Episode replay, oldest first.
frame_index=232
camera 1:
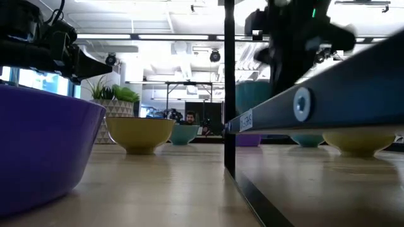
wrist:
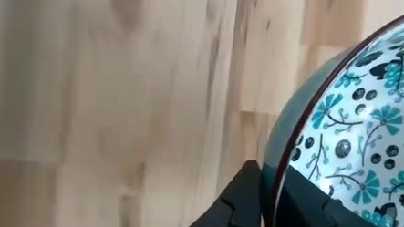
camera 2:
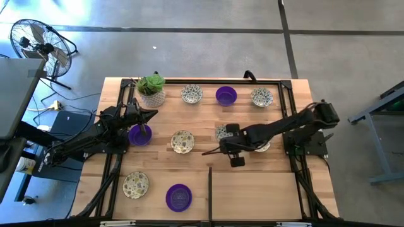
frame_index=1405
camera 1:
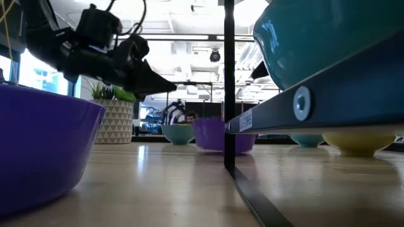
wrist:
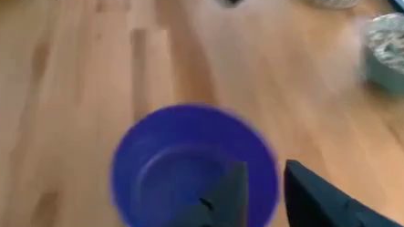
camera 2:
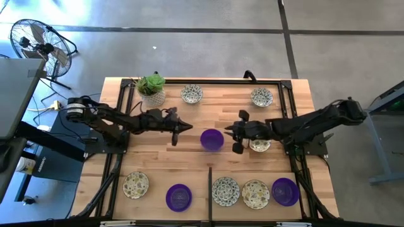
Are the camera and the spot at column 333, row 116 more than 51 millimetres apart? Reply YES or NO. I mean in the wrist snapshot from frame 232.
YES
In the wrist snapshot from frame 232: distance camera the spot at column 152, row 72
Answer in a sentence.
The z-distance from the camera to the spot at column 152, row 72 is 187 millimetres.
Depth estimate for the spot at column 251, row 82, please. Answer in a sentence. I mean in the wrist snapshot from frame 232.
Looking through the camera, the spot at column 251, row 82 is about 193 millimetres away.
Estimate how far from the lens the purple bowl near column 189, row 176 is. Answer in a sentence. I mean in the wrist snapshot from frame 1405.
From the lens, the purple bowl near column 189, row 176 is about 257 millimetres away.
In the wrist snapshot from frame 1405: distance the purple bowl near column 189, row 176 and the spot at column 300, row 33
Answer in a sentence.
In the real scene, the purple bowl near column 189, row 176 and the spot at column 300, row 33 are separated by 266 millimetres, point to point.
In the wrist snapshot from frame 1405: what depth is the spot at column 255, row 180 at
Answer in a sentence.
From the lens, the spot at column 255, row 180 is about 227 millimetres away.
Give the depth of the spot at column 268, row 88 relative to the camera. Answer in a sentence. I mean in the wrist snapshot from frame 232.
The z-distance from the camera to the spot at column 268, row 88 is 194 millimetres.
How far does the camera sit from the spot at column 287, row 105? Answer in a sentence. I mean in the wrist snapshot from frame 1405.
The distance from the camera to the spot at column 287, row 105 comes out to 321 millimetres.
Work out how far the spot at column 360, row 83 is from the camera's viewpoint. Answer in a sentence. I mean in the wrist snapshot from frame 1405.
In camera coordinates, the spot at column 360, row 83 has a depth of 346 millimetres.
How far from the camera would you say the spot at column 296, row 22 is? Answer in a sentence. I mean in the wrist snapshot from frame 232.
Along the camera's viewing axis, the spot at column 296, row 22 is 196 millimetres out.
